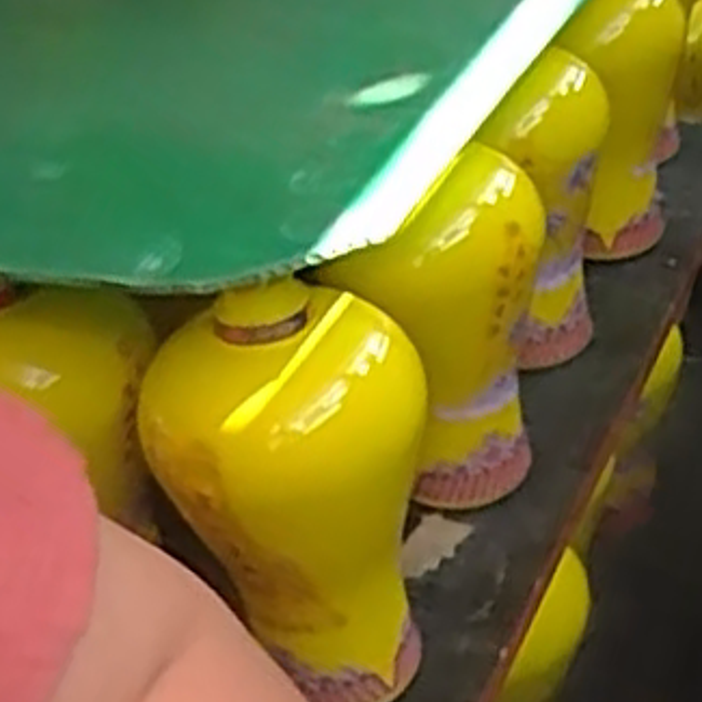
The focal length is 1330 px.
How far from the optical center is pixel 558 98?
2.142 feet

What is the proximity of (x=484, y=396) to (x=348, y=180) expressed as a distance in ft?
0.587

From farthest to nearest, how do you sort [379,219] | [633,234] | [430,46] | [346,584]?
[633,234]
[430,46]
[346,584]
[379,219]

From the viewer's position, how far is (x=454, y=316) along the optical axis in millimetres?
580

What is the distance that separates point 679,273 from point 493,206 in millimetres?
264

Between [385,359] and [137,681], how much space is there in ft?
0.614

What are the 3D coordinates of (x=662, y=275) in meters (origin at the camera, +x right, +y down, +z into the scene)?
(0.188, -0.046, 0.794)

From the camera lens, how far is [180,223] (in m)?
0.471

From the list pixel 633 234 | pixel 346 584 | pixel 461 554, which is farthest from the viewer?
pixel 633 234

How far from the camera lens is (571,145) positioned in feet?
2.119

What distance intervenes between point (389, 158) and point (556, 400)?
0.268 m

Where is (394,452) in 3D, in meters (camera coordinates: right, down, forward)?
(0.016, 0.037, 0.491)

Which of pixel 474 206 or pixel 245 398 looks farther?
pixel 474 206

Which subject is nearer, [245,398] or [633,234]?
[245,398]

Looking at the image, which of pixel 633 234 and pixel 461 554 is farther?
pixel 633 234

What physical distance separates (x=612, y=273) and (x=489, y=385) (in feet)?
0.723

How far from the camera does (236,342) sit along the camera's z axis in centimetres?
47.6

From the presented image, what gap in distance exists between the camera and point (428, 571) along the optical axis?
0.626 m

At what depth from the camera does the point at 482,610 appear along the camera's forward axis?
594mm

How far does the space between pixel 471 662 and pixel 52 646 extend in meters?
0.313

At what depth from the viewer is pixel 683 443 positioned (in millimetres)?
1010

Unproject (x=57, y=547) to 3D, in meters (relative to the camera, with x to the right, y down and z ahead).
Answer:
(-0.066, 0.044, 0.303)

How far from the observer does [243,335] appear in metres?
0.474
